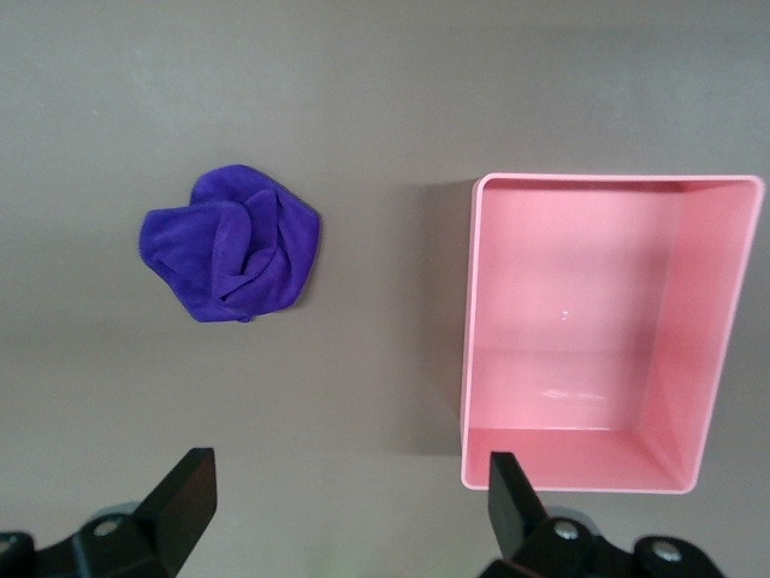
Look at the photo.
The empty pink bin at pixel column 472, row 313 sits 17.2 inches from the camera.
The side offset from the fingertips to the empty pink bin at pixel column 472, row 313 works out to 3.6 inches to the right.
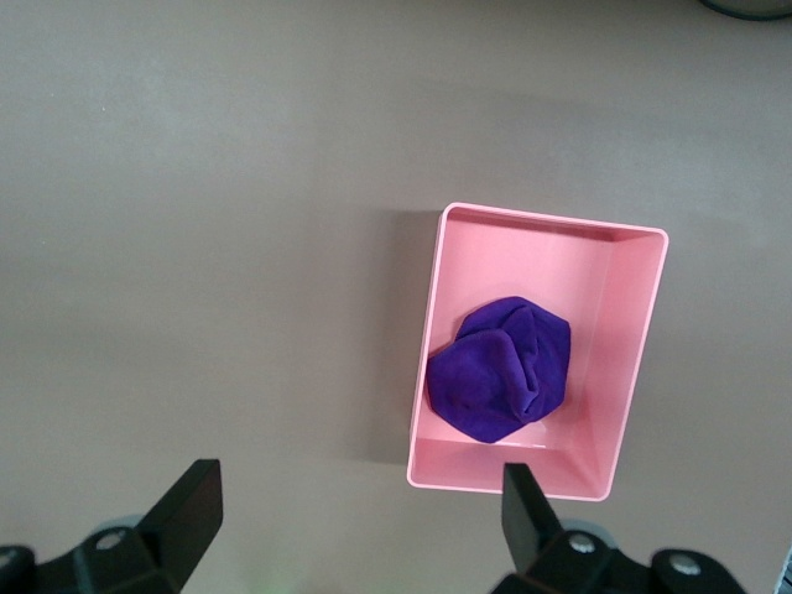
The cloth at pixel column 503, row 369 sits 22.9 inches from the camera.
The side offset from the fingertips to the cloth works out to 5.5 inches to the right.
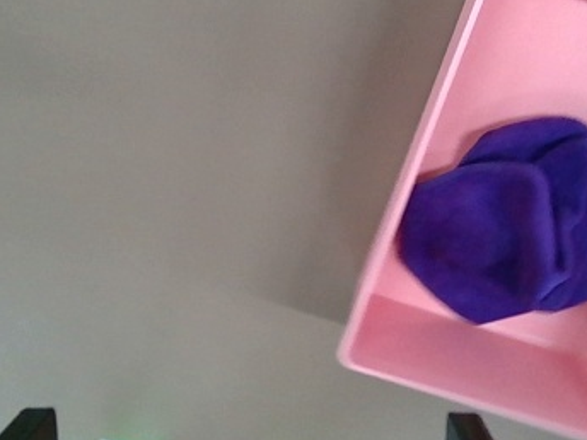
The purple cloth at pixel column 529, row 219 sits 19.8 inches from the camera.
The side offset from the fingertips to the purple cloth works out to 7.4 inches to the right.
